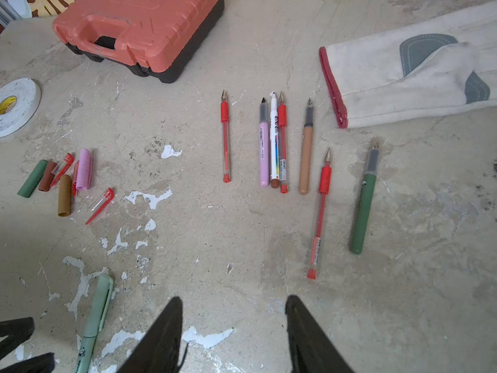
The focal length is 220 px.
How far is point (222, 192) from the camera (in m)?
0.27
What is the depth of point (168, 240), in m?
0.26
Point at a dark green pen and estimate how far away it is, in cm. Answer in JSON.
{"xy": [359, 228], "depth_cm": 21.4}
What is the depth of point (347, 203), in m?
0.23
